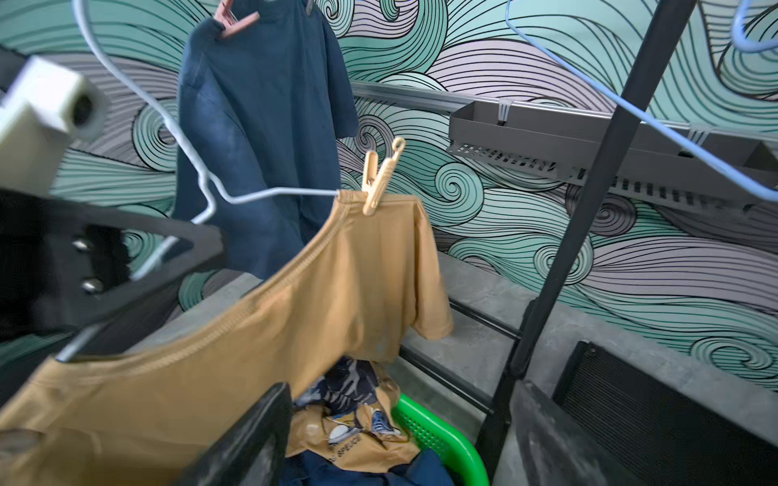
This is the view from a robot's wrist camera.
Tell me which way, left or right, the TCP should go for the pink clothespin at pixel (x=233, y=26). Left for the pink clothespin at pixel (x=233, y=26).
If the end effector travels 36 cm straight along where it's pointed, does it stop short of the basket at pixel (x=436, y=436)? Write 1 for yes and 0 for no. 0
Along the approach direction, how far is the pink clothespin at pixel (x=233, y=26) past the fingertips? Approx. 29.6 cm.
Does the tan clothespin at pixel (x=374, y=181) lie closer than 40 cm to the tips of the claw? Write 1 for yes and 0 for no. 1
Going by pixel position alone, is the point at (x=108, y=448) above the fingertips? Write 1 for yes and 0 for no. 0.
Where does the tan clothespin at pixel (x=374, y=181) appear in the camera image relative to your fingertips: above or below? The tan clothespin at pixel (x=374, y=181) appears above the fingertips in the camera image.
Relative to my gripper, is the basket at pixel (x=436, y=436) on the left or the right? From what I can see, right.
